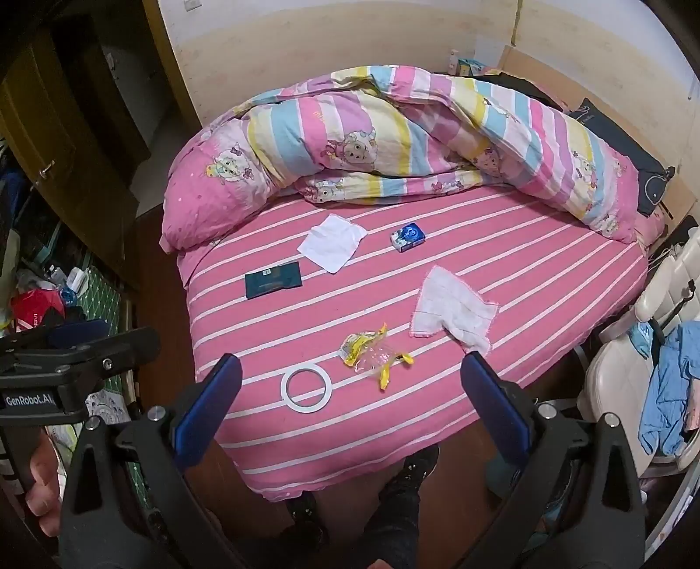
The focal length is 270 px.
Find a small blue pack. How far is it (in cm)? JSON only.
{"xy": [408, 237], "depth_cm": 65.3}
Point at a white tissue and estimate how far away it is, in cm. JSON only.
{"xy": [333, 242], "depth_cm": 67.8}
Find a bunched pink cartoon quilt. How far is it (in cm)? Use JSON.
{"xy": [394, 140], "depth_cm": 60.3}
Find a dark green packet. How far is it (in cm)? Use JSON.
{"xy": [274, 279], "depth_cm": 63.1}
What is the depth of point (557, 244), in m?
0.653
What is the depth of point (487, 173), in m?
0.736
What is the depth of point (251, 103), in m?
0.630
